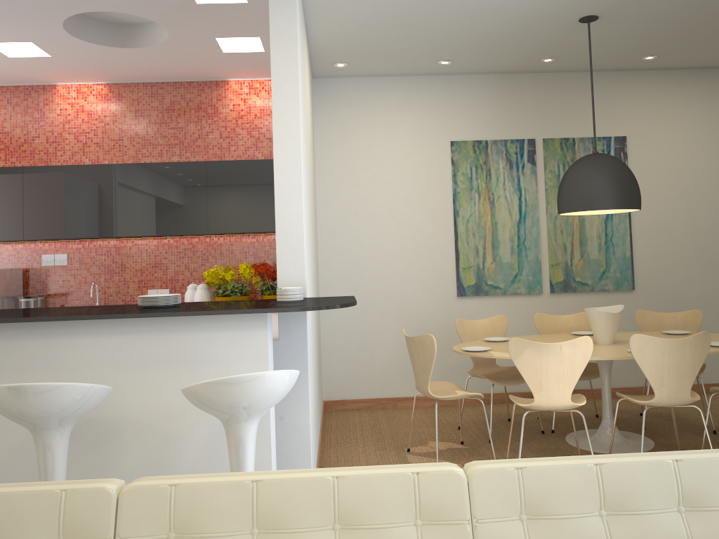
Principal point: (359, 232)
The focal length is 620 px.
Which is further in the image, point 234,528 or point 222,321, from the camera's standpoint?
point 222,321

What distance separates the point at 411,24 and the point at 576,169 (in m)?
1.65

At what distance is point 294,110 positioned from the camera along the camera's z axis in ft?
11.4

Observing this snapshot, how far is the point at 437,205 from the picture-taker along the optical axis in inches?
236

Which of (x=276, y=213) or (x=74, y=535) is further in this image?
(x=276, y=213)

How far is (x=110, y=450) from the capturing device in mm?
2755

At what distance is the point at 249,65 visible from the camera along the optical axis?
5.60 m

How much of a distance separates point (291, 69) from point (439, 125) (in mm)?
2791

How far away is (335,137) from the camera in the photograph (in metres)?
5.99

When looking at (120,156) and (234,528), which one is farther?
(120,156)

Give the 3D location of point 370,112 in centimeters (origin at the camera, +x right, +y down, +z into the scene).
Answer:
(11, -116, 602)

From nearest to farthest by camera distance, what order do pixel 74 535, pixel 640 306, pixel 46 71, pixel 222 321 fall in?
pixel 74 535
pixel 222 321
pixel 46 71
pixel 640 306

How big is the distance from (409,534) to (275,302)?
1.82 m

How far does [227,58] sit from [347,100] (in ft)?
4.04

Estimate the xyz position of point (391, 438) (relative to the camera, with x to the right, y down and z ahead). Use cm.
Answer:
(25, 162, 491)

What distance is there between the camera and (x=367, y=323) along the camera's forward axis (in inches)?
233

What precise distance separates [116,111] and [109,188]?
86 cm

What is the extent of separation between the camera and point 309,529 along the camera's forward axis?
4.49 feet

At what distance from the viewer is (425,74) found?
604 cm

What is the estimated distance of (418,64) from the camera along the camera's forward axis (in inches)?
226

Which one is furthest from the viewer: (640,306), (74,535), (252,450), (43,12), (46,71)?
(640,306)

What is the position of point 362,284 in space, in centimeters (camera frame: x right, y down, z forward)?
(3, 49, 594)

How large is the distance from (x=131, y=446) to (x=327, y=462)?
6.26 ft
